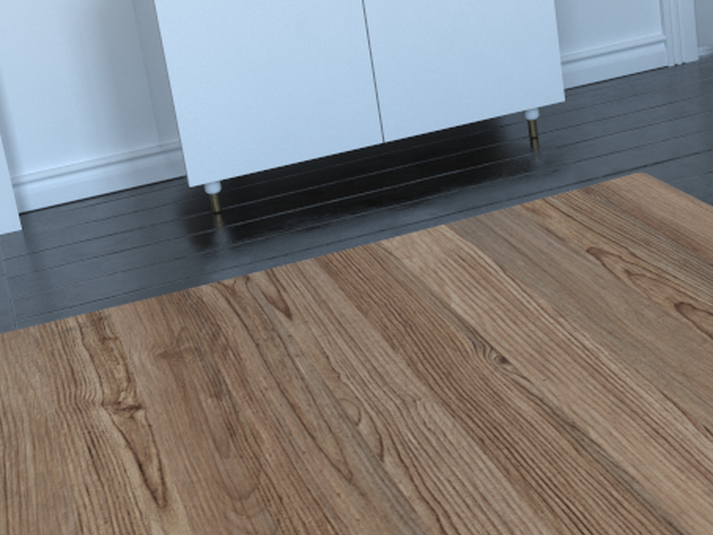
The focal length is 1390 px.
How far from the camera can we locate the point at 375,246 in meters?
1.62

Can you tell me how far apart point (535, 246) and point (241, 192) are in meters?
2.83

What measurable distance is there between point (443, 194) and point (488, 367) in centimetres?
275

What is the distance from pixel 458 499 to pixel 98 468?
33 centimetres

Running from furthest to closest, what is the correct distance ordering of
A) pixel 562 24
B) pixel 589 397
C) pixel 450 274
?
1. pixel 562 24
2. pixel 450 274
3. pixel 589 397

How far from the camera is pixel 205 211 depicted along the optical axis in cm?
418

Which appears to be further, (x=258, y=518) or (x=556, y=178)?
(x=556, y=178)

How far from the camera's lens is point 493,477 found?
1101 millimetres

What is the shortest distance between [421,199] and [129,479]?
113 inches

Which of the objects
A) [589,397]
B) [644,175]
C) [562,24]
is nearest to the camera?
[589,397]

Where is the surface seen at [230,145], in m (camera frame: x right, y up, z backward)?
(-0.37, 0.36, -4.02)

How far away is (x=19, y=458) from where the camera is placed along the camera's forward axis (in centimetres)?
125

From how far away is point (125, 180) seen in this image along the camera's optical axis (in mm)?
4510

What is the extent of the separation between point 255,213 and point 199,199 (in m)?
0.29

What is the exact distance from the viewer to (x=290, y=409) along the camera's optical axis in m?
1.26

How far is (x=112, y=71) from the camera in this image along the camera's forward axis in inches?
174

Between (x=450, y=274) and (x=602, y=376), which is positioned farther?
(x=450, y=274)

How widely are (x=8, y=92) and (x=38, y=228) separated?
17.9 inches

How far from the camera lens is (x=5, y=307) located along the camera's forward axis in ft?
12.0

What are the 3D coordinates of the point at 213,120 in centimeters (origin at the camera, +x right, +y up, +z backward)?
(-41, 43, -398)

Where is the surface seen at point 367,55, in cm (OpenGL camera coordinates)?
(3, 63, -406)

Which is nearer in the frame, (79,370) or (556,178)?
(79,370)

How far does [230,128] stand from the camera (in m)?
4.01
